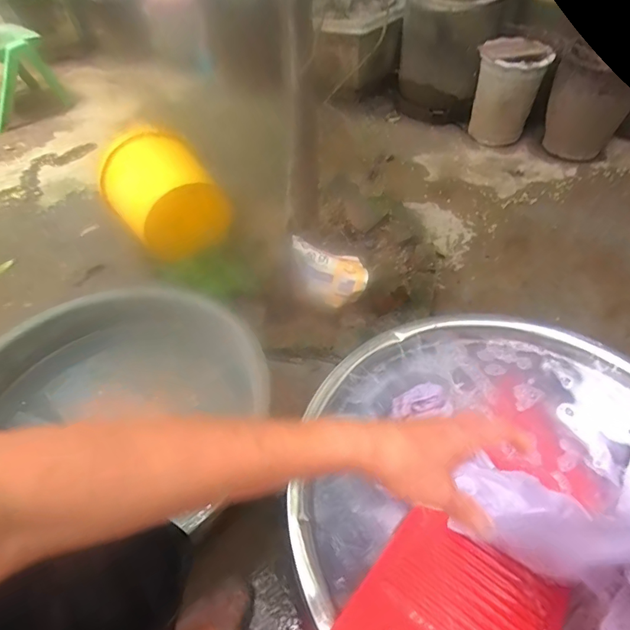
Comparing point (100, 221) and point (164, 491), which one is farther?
point (100, 221)

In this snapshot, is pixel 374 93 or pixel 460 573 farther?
pixel 374 93

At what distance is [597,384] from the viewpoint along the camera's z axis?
749 mm

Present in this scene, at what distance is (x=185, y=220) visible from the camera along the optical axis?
1.154 meters

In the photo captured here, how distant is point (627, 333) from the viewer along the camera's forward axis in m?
1.014

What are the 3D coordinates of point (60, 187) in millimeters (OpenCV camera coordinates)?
(-817, -411, 1472)

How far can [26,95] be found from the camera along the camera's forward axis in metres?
1.929

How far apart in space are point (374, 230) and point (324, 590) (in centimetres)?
86.2

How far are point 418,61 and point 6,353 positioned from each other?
1.460 meters

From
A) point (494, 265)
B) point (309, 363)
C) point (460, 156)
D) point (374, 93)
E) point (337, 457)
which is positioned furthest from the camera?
point (374, 93)

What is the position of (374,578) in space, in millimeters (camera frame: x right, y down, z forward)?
(69, 303, 528)

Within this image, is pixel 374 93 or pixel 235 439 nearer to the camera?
pixel 235 439

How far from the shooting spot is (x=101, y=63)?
203.5 centimetres

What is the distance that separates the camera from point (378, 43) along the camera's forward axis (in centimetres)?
158.1

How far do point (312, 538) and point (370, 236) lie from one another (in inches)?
31.08

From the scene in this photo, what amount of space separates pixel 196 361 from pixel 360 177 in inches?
30.06

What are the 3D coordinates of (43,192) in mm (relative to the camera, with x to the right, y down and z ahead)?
(-859, -386, 1450)

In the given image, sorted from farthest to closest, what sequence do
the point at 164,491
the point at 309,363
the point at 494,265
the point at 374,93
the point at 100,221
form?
the point at 374,93 → the point at 100,221 → the point at 494,265 → the point at 309,363 → the point at 164,491

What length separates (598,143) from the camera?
55.43 inches

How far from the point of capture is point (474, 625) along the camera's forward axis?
1.624 ft

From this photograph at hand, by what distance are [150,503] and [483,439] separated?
0.799 feet

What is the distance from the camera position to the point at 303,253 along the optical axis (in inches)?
37.86

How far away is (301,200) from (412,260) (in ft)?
1.063
